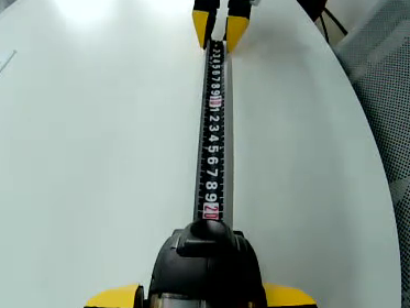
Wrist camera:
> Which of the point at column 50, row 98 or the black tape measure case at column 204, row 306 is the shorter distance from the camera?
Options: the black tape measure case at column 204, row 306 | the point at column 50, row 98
the black tape measure case at column 204, row 306
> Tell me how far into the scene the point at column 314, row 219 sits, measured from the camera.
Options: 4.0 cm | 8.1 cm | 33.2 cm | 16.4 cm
16.4 cm
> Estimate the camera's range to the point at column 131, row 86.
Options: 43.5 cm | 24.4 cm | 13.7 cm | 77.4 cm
24.4 cm
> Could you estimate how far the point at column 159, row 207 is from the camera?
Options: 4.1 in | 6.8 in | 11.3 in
6.8 in
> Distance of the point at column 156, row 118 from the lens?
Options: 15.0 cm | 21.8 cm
21.8 cm
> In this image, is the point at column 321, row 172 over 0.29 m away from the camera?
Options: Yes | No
No
